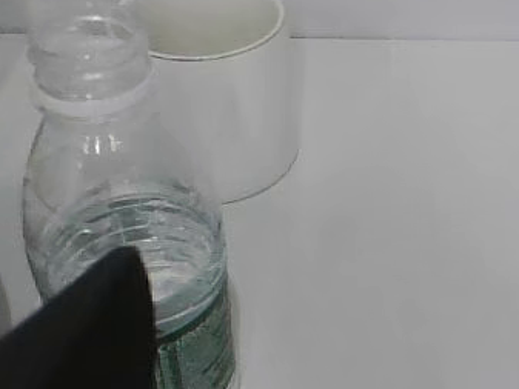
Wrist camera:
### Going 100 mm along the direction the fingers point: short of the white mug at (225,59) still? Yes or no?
Yes.

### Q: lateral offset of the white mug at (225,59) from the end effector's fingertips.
Left: 5.2 cm.

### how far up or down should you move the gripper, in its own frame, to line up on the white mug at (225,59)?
Down: 2.8 cm.

